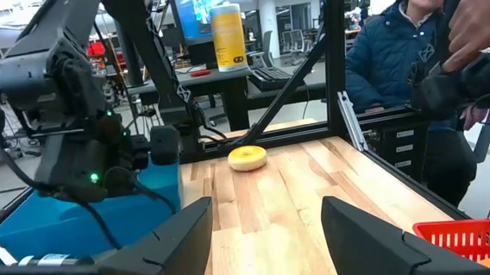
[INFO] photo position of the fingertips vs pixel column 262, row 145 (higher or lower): lower
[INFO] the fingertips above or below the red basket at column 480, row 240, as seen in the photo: above
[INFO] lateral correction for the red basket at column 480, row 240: right
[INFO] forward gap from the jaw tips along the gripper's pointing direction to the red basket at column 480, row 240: 13.1 cm
